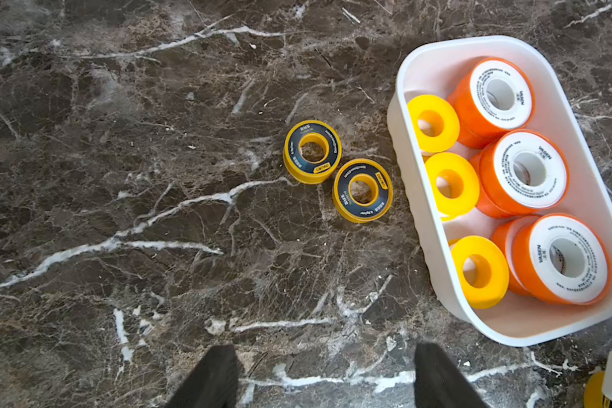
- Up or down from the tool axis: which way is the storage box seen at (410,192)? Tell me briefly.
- It's down in the gripper's frame.
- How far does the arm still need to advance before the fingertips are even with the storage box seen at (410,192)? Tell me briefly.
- 0.207 metres forward.
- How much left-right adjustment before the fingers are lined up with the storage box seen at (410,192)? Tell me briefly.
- It's 0.081 metres right.
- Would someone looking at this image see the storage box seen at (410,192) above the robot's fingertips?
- Yes.
